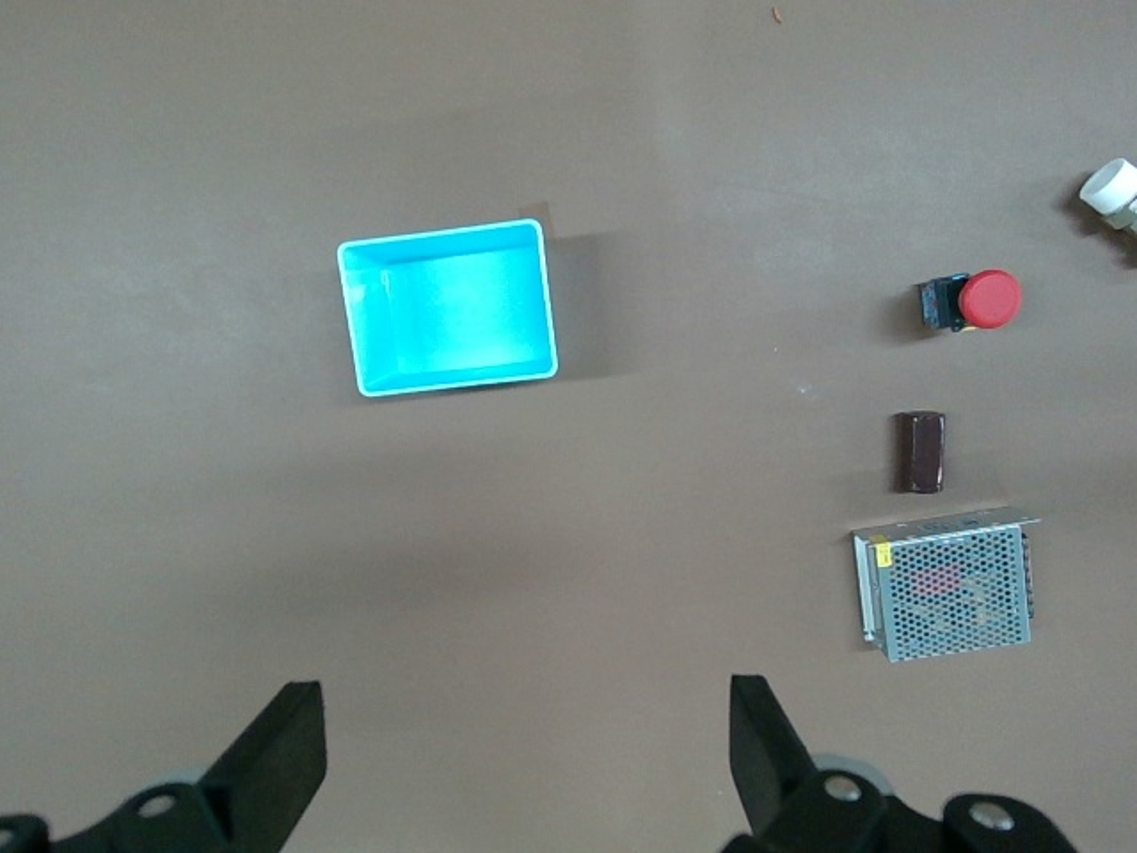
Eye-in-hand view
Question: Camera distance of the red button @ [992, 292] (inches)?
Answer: Roughly 17.9 in from the viewpoint.

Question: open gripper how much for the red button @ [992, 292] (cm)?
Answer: Around 4.0 cm, I'd say.

